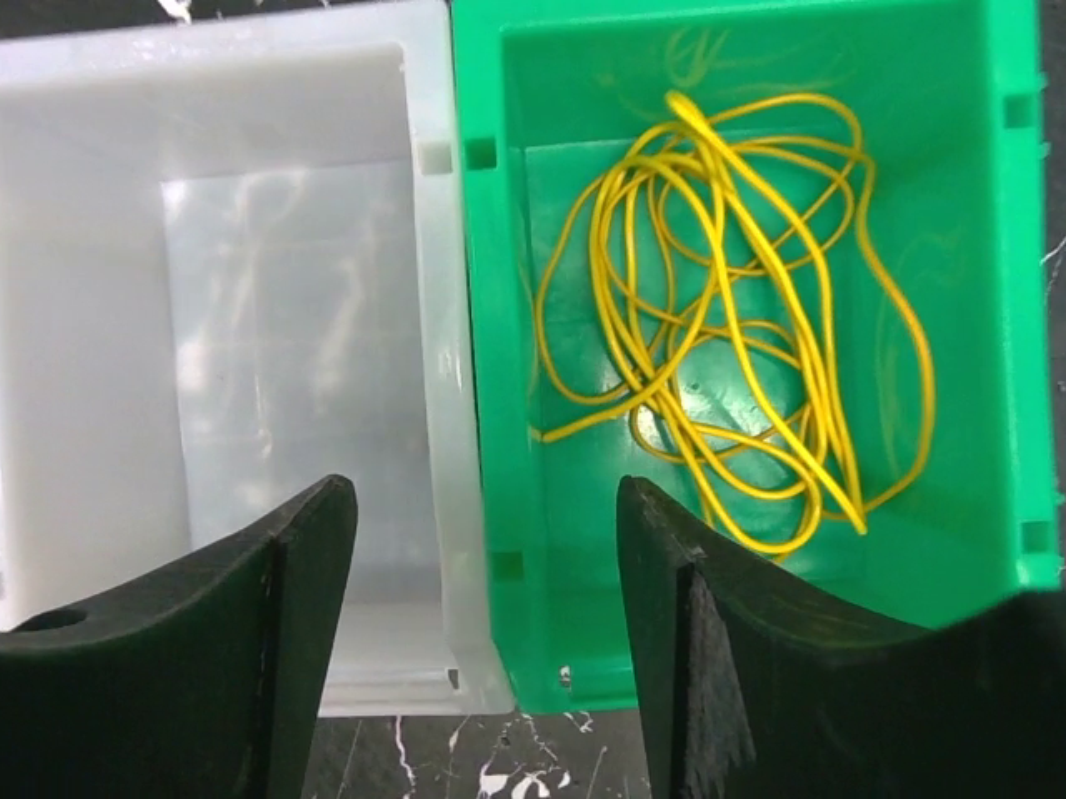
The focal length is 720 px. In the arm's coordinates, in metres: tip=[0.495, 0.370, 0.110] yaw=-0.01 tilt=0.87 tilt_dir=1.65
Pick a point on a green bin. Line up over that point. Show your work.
Green bin: pixel (1003, 333)
Where the gripper would land: (486, 487)
Offset right in the image ≈ 0.109 m
Offset up in the image ≈ 0.032 m
Image right, in the arm's axes = (cos(yaw), sin(yaw)) = (cos(-0.01), sin(-0.01)) = (1.000, -0.010)
Image up, in the arm's axes = (-sin(yaw), cos(yaw)) = (0.010, 1.000)
Move = offset right × image right + offset up × image up = 0.109 × (1.000, -0.010) + 0.032 × (0.010, 1.000) = (0.109, 0.031) m
Target = tip + move = (0.495, 0.370) + (0.109, 0.031) = (0.604, 0.401) m
Distance to move = √(0.109² + 0.031²) = 0.113 m
Lined up before moving (within 0.02 m)? 0.113 ≥ 0.02, so no
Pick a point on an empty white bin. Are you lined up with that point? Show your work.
Empty white bin: pixel (195, 333)
Where the gripper would land: (486, 487)
Offset right in the image ≈ -0.108 m
Offset up in the image ≈ 0.042 m
Image right, in the arm's axes = (cos(yaw), sin(yaw)) = (cos(-0.01), sin(-0.01)) = (1.000, -0.010)
Image up, in the arm's axes = (-sin(yaw), cos(yaw)) = (0.010, 1.000)
Move = offset right × image right + offset up × image up = -0.108 × (1.000, -0.010) + 0.042 × (0.010, 1.000) = (-0.108, 0.043) m
Target = tip + move = (0.495, 0.370) + (-0.108, 0.043) = (0.387, 0.413) m
Distance to move = √((-0.108)² + 0.043²) = 0.116 m
Lined up (within 0.02 m)? 0.116 ≥ 0.02, so no
